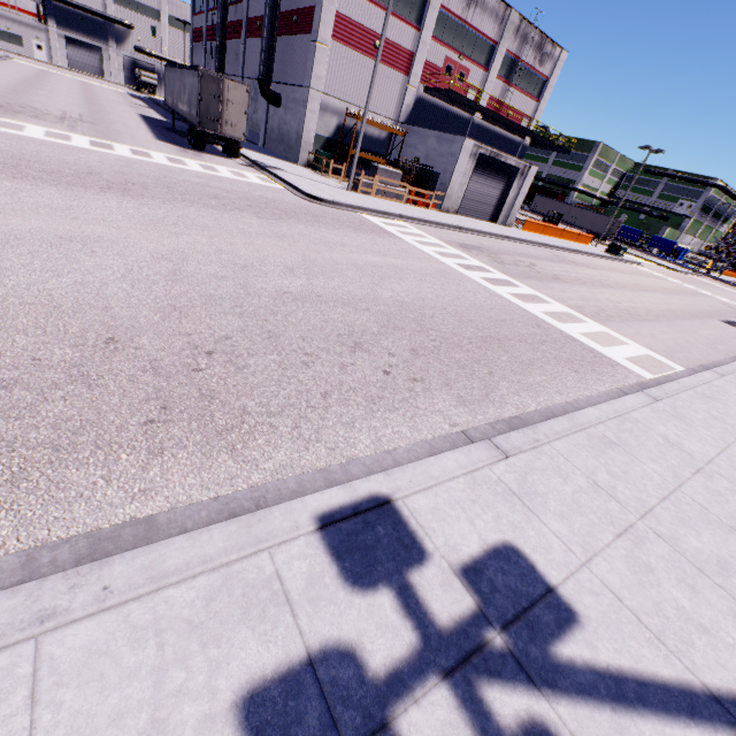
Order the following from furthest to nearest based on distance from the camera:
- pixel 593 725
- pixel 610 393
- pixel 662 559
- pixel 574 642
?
pixel 610 393 > pixel 662 559 > pixel 574 642 > pixel 593 725

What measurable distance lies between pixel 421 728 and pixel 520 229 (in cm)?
3742

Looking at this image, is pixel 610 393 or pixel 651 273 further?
pixel 651 273

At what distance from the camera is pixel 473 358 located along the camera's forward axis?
7.37 meters

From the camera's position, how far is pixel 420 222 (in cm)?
2125

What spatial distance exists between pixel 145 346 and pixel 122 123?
2660 centimetres

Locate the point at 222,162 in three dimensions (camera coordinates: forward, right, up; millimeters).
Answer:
(20500, -8104, 11435)

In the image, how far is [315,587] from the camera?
8.61 ft

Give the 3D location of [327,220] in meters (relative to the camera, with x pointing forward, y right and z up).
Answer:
(14.97, -1.66, 6.01)

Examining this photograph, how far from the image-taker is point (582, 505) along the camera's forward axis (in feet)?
13.5

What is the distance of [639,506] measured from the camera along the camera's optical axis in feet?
14.4

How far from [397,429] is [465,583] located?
6.92 ft

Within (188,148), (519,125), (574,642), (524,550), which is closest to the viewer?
(574,642)

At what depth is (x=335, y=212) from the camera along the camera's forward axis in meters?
17.0

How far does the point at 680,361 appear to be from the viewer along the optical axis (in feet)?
37.3

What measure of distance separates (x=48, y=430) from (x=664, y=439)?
27.1ft

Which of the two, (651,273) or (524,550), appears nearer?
(524,550)

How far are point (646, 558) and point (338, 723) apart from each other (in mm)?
3419

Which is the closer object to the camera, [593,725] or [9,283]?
[593,725]

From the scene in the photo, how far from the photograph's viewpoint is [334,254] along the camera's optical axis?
1096 cm

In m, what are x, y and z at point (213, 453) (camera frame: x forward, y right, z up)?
(3.69, -1.55, -0.86)

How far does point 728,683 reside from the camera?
2846 millimetres

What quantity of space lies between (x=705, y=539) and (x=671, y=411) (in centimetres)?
374
